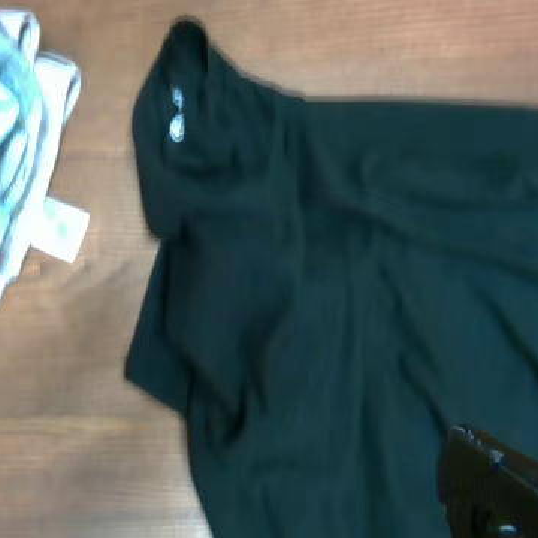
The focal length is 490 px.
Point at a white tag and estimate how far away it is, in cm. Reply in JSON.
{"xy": [59, 230], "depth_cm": 38.4}
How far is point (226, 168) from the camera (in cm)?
37.1
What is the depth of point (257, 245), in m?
0.331
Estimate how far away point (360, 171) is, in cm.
38.7
